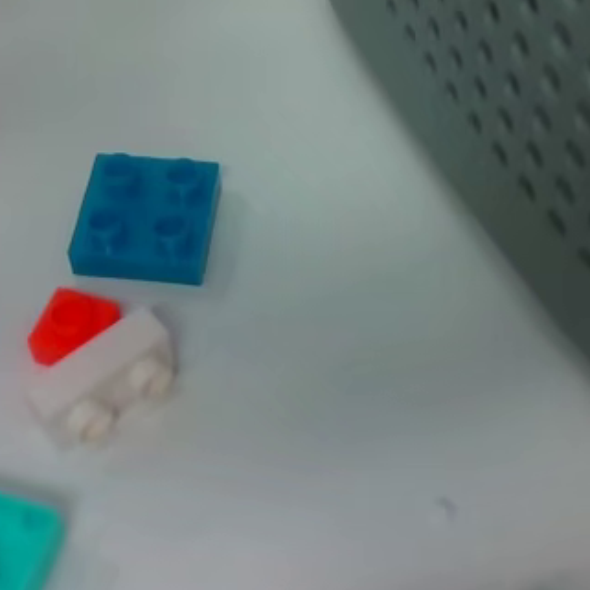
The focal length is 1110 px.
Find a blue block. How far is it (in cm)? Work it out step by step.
Position in the image: (149, 208)
Opposite edges: (79, 212), (215, 223)
Span in pixels = sqrt((215 - 79)^2 + (223 - 212)^2) = 136 px
Actual span: about 3.2 cm
Distance from the camera = focal length * actual span / span in pixels = 1110 * 3.2 / 136 = 26.1 cm
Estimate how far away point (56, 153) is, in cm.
28.9
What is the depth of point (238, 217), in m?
0.272
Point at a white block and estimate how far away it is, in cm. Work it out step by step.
Position in the image: (79, 396)
Opposite edges: (41, 421), (171, 344)
Span in pixels = sqrt((171 - 41)^2 + (421 - 344)^2) = 151 px
Actual span: about 3.1 cm
Distance from the camera = focal length * actual span / span in pixels = 1110 * 3.1 / 151 = 22.8 cm
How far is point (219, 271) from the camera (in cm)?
26.2
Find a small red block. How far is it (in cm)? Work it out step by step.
Position in the image: (76, 315)
Opposite edges: (30, 343), (99, 297)
Span in pixels = sqrt((99 - 30)^2 + (343 - 297)^2) = 83 px
Actual span: about 1.8 cm
Distance from the camera = focal length * actual span / span in pixels = 1110 * 1.8 / 83 = 24.1 cm
